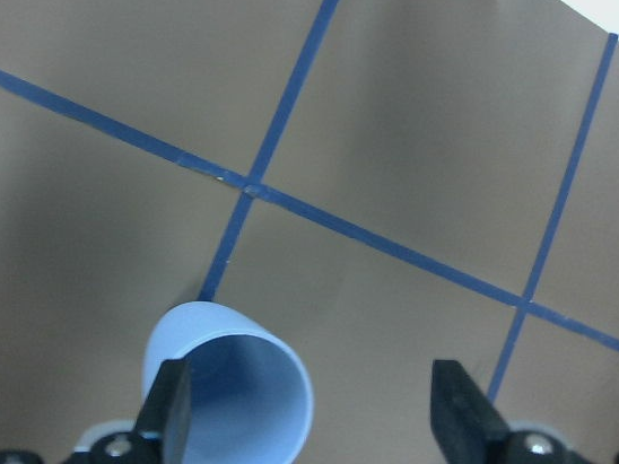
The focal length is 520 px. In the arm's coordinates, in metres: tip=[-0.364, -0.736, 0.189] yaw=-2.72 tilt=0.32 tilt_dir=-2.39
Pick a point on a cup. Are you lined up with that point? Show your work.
Cup: pixel (253, 399)
Going straight down, the gripper lands at: (201, 283)
Offset right in the image ≈ 0.020 m
Offset up in the image ≈ -0.060 m
Image right, in the arm's axes = (cos(yaw), sin(yaw)) = (cos(-2.72), sin(-2.72)) = (-0.912, -0.409)
Image up, in the arm's axes = (-sin(yaw), cos(yaw)) = (0.409, -0.912)
Move = offset right × image right + offset up × image up = 0.020 × (-0.912, -0.409) + (-0.060) × (0.409, -0.912) = (-0.043, 0.047) m
Target = tip + move = (-0.364, -0.736) + (-0.043, 0.047) = (-0.407, -0.689) m
Length of the move = √((-0.043)² + 0.047²) = 0.064 m
Lined up (within 0.02 m)? 0.064 ≥ 0.02, so no
